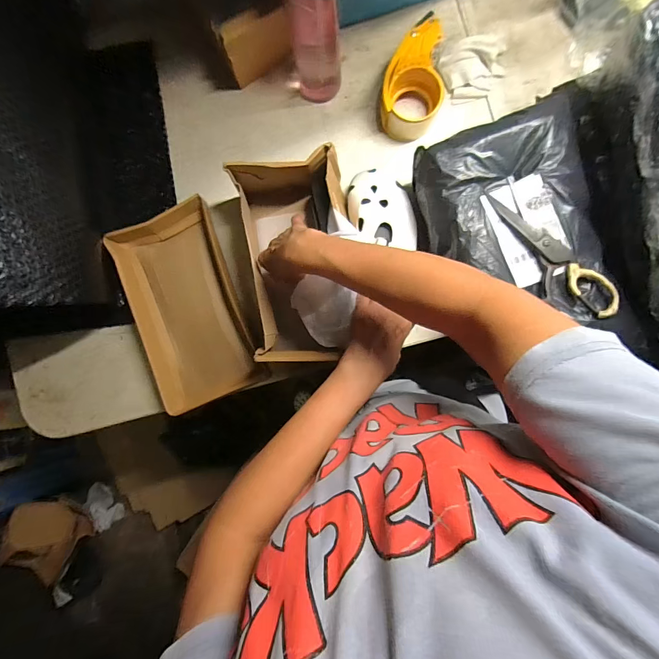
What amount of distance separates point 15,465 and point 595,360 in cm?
125.8

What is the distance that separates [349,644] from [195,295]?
0.516 metres

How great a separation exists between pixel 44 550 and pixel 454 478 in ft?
4.851

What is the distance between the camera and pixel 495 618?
135mm

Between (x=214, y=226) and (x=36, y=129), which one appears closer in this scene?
(x=36, y=129)

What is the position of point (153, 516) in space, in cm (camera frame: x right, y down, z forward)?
(-60.8, 64.2, 114.6)

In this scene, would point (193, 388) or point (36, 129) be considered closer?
point (36, 129)

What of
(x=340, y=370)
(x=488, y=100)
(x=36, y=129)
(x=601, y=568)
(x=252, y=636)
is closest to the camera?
(x=601, y=568)

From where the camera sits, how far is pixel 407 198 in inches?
20.28

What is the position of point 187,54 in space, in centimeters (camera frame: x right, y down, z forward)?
(-24.4, -46.9, 58.4)

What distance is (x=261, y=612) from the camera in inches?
7.58

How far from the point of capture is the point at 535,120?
0.411 meters

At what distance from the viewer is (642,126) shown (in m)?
0.359

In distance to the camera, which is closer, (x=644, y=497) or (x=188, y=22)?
(x=644, y=497)

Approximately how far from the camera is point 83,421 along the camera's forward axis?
582 mm

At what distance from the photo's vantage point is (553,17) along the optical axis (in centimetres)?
54.0

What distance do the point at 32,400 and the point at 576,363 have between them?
2.566 ft

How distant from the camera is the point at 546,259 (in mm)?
420

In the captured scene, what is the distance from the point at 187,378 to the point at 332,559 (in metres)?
0.449

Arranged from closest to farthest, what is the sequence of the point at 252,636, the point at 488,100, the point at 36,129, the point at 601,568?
the point at 601,568 → the point at 252,636 → the point at 36,129 → the point at 488,100

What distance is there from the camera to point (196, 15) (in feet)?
1.799

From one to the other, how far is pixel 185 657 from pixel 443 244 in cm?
48.0

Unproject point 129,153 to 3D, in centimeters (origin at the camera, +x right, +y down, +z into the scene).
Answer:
(-34.3, -30.0, 58.0)
